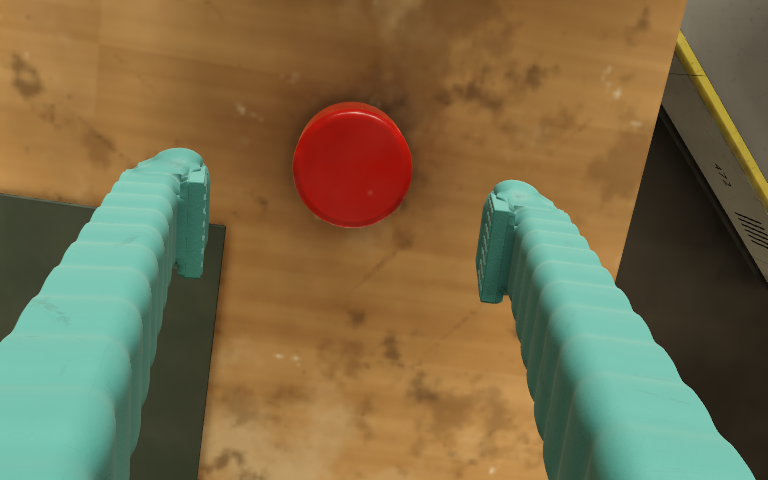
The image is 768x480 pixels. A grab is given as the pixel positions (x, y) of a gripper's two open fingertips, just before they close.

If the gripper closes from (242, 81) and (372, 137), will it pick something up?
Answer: No

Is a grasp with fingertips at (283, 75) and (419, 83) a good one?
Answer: No

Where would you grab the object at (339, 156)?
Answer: [[277, 167], [424, 155]]

